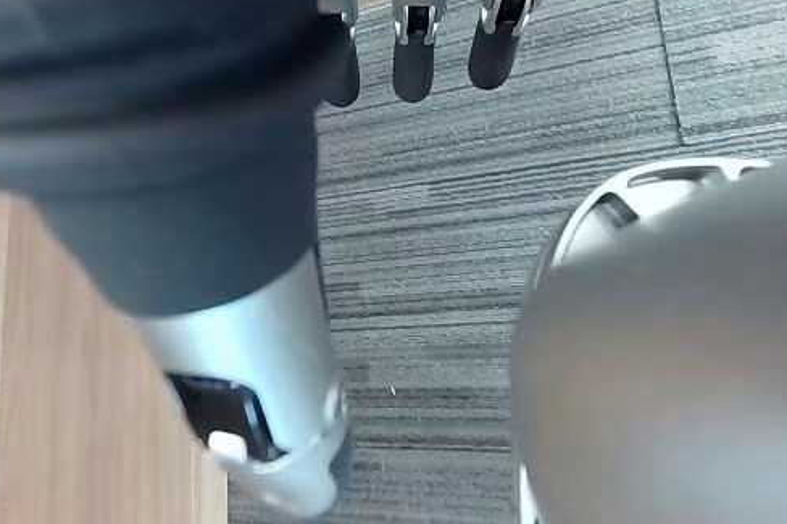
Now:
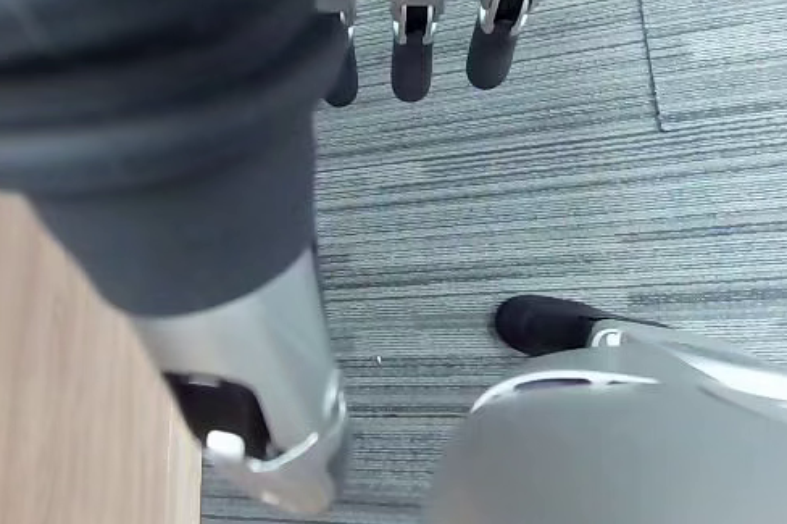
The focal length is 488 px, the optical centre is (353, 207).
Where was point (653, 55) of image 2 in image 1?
[673, 61]
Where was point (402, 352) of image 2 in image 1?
[415, 383]
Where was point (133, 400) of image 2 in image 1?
[158, 432]
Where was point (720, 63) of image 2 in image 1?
[747, 67]
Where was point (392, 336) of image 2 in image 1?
[405, 366]
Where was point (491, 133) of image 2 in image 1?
[498, 153]
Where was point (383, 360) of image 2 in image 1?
[396, 390]
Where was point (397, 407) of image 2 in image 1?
[412, 439]
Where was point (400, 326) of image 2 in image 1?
[413, 356]
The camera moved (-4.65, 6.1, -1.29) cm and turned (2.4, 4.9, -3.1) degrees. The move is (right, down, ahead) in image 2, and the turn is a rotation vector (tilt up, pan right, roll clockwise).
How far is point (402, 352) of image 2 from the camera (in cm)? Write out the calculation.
Same point in image 1: (415, 383)
Lens distortion: small
Without the rotation = (415, 383) rotated by (-2.4, -4.9, 3.1) degrees = (363, 407)
Shift in y = 407 - 352 = 55 px
Pixels from centre = 407 - 207 = 200 px
Depth = (focal length * move down - pixels from centre * move ahead) / shift = (488 * 6.1 - 200 * (-1.29)) / 55 = (2976.8 - (-258)) / 55 = 3234.8 / 55 = 58.8 cm
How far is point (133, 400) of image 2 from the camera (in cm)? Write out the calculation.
Same point in image 1: (158, 432)
Lens distortion: small
Without the rotation = (158, 432) rotated by (-2.4, -4.9, 3.1) degrees = (90, 454)
Shift in y = 454 - 400 = 54 px
Pixels from centre = 454 - 207 = 247 px
Depth = (focal length * move down - pixels from centre * move ahead) / shift = (488 * 6.1 - 247 * (-1.29)) / 54 = (2976.8 - (-318.63)) / 54 = 3295.43 / 54 = 61.0 cm
